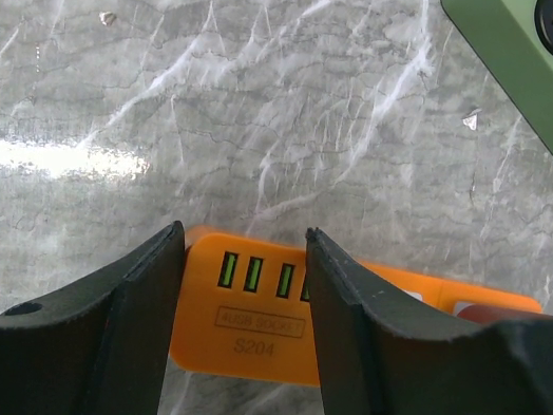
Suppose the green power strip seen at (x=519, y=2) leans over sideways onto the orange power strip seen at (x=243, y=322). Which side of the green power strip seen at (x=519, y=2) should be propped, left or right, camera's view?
Left
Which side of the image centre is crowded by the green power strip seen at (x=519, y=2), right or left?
Right
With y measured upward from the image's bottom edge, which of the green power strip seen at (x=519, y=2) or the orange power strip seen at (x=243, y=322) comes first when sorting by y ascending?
The orange power strip
